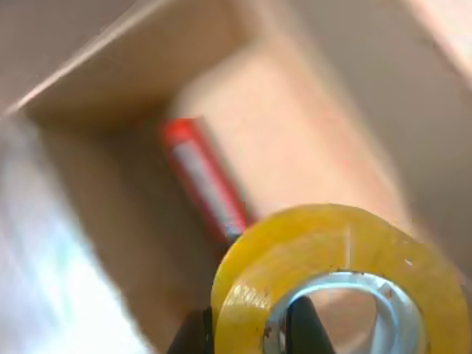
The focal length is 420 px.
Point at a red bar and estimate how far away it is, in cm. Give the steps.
Pixel: (200, 186)
Endpoints: (186, 188), (224, 168)
Apparent size = √((224 - 186)² + (188 - 168)²) = 43 px
Real size ≈ 3.0 cm
Depth = focal length · real size / apparent size = 420 · 3.0 / 43 = 29.3 cm
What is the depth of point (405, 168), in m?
0.278
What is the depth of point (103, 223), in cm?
24.6
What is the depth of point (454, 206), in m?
0.272
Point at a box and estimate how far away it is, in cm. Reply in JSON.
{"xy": [117, 82], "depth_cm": 24.7}
